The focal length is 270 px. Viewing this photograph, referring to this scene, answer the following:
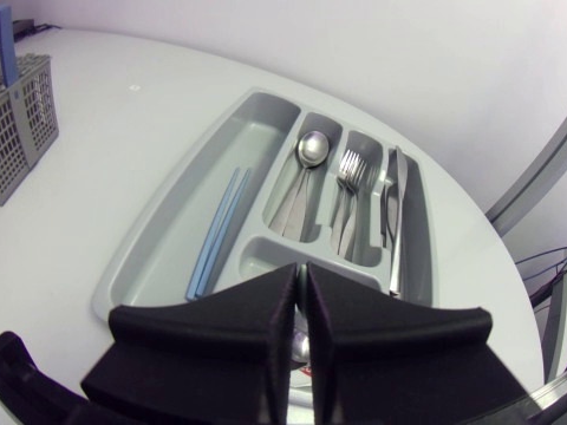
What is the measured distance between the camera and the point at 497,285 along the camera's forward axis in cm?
33.2

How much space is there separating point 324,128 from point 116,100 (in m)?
0.34

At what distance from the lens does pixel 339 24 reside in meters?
0.48

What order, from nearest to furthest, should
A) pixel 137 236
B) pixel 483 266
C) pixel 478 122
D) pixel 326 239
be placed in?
pixel 137 236, pixel 326 239, pixel 483 266, pixel 478 122

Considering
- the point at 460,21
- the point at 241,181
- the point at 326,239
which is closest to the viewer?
the point at 326,239

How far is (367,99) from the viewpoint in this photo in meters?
0.59

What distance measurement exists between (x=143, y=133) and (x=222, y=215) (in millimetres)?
176

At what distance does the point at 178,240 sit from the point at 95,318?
11.1 cm

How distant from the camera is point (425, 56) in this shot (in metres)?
0.47

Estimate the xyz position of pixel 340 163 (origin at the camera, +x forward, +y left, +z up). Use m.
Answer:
(0.334, -0.073, 0.063)

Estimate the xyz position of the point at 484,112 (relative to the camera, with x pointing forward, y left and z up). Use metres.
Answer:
(0.509, -0.511, 0.252)

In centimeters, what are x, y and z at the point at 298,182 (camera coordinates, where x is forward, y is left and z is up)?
(33.5, -1.8, 3.8)

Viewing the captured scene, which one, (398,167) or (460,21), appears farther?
(460,21)

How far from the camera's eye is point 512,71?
1.327 feet

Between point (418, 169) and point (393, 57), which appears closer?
point (418, 169)

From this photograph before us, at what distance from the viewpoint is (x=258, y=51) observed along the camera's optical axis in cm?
56.3

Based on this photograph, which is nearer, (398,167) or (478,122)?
(398,167)

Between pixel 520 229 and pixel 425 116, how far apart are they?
0.52m

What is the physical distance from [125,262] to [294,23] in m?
0.58

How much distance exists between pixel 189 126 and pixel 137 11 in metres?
0.54

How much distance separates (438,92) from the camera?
1.710ft

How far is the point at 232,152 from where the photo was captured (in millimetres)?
343

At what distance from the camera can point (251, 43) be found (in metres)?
0.55
